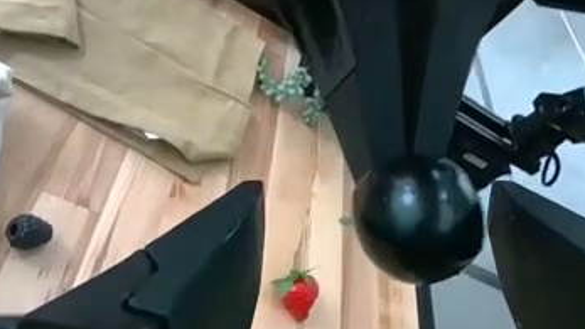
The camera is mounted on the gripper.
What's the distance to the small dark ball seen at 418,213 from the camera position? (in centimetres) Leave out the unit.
9.9
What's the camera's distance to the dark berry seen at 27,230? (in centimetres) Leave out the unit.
35.4
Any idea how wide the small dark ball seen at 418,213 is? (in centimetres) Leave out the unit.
2.4
